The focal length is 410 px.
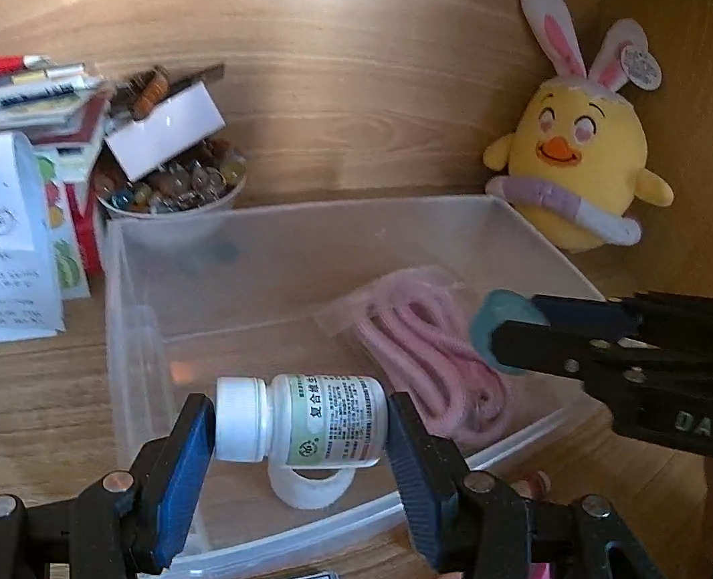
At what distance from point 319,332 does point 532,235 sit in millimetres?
156

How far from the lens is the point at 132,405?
0.112 m

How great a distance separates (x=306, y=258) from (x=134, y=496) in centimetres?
18.6

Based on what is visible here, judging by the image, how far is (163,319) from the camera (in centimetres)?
21.9

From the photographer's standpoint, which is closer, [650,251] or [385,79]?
[385,79]

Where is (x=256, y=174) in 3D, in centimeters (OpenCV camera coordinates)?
(-8.7, -10.3, 34.7)

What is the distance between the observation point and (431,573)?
0.505ft

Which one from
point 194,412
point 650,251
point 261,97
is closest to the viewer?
point 194,412

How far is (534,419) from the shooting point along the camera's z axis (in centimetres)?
22.7

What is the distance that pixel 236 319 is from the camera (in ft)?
0.787

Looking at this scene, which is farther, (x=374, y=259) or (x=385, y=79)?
(x=385, y=79)

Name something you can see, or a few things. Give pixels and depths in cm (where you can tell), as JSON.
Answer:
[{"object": "bagged pink cord", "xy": [428, 336]}, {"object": "white tape roll", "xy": [308, 487], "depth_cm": 14.7}, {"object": "yellow chick plush", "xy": [575, 162], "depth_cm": 33.0}, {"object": "clear plastic bin", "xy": [140, 269]}, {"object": "white pill bottle", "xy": [328, 420], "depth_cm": 10.7}, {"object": "teal tape roll", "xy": [491, 323], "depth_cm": 17.3}]

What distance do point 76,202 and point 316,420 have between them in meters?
0.191

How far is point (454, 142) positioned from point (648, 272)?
0.268 metres

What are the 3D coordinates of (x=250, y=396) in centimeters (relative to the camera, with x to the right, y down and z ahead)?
(-2.8, 2.9, 10.6)

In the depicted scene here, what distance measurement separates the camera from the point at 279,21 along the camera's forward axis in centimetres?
26.6

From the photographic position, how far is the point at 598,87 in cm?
32.3

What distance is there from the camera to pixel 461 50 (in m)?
0.343
